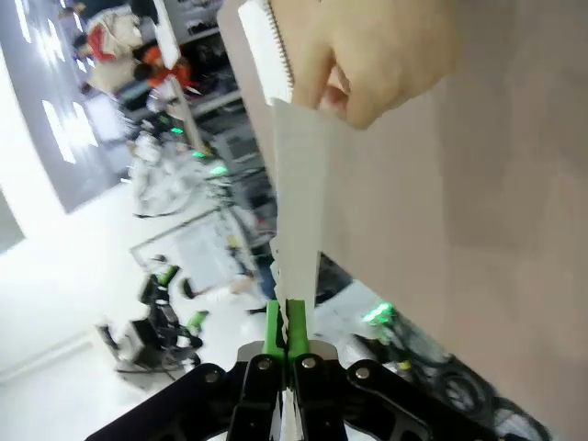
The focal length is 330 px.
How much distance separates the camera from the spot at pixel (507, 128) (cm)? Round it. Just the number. 21
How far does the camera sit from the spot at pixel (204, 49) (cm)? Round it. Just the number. 284
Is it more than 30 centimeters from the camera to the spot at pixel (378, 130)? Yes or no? Yes.
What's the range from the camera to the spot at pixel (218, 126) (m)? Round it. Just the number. 2.41
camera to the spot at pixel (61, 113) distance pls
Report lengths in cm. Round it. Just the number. 354
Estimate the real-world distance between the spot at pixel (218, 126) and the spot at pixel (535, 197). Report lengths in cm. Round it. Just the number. 244
